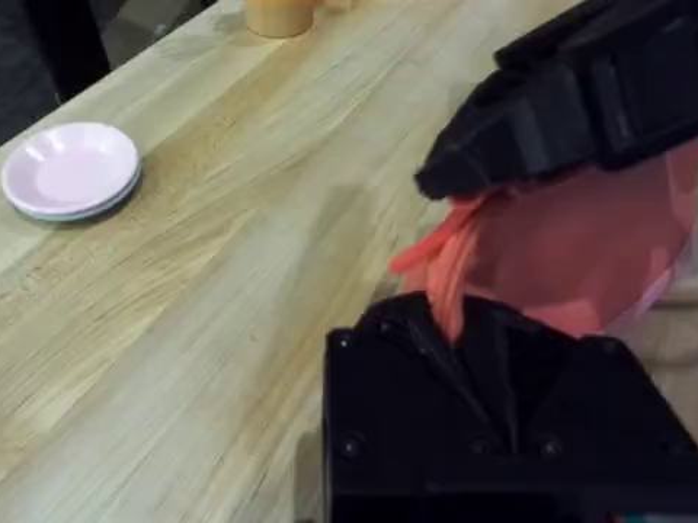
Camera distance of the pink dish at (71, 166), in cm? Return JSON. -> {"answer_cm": 32.2}
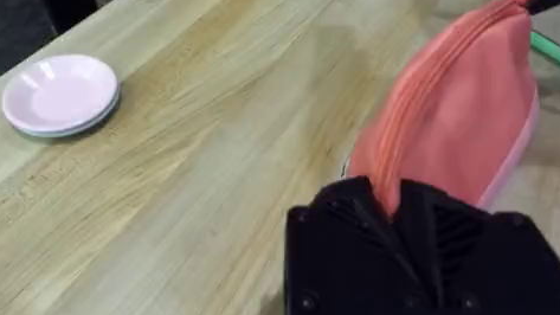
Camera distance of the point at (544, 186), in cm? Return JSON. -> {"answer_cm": 29.6}
